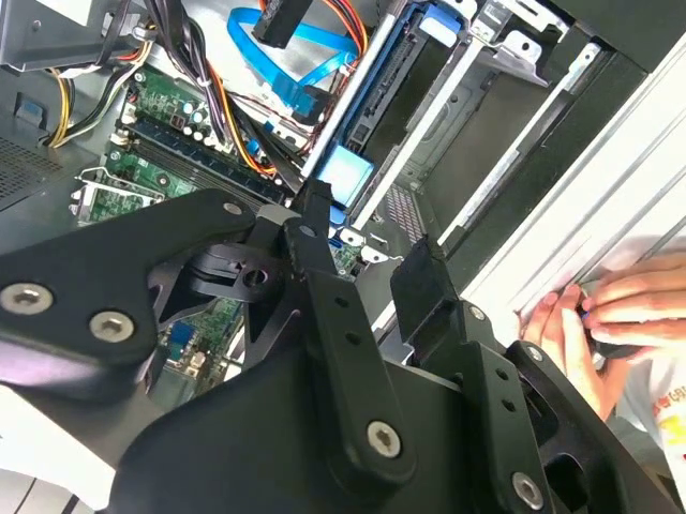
ok so the spot at pixel <200, 139> and the spot at pixel <494, 16>, which one is further away from the camera in this shot spot at pixel <200, 139>
Distance, the spot at pixel <402, 427> to the spot at pixel <530, 192> (cm)? 17
Can you tell how far the spot at pixel <530, 192> is from the camera (cm)? 20
